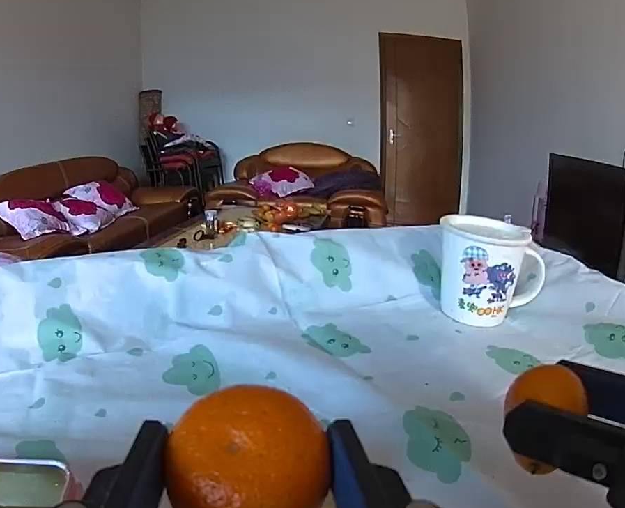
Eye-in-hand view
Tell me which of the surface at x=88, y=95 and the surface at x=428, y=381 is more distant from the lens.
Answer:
The surface at x=88, y=95.
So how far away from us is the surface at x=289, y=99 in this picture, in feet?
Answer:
14.1ft.
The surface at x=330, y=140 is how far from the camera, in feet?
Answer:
14.3ft.
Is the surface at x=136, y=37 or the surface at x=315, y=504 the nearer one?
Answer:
The surface at x=315, y=504.
